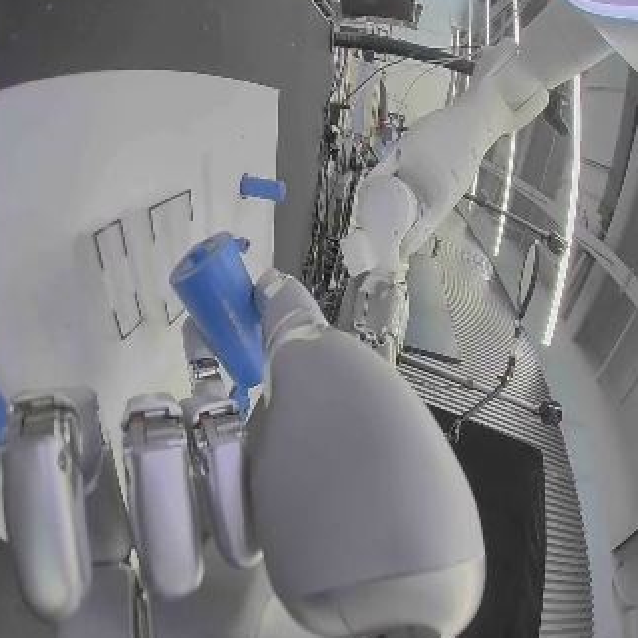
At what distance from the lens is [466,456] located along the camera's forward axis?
109.8cm

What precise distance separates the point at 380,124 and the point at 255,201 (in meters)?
0.81

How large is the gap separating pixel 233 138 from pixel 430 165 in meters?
0.27

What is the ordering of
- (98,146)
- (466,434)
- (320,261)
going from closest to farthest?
(98,146), (320,261), (466,434)

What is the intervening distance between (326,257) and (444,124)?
1.561 feet

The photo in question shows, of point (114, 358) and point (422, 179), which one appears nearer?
point (114, 358)

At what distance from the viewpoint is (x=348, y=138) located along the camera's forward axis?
2.304ft

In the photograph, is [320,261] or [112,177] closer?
[112,177]

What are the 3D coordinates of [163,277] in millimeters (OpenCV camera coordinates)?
(-108, -26, 168)

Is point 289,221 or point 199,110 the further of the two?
point 289,221

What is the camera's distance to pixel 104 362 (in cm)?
12.7

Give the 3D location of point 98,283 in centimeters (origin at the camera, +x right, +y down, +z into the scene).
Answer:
(-11.9, -2.0, 11.5)

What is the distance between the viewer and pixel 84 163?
94 mm

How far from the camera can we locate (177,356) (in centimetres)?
20.2

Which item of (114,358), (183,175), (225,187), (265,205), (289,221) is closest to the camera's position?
(114,358)

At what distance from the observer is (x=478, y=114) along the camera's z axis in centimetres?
32.8

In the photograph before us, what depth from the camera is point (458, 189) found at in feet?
1.15

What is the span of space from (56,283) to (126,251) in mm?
46

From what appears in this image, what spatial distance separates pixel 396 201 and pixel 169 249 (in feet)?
0.89

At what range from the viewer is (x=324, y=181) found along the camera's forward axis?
0.62 metres

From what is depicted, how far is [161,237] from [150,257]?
0.050 feet

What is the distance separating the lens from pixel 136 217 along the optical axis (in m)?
0.14

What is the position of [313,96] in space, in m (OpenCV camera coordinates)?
(-0.002, -0.324, 0.434)
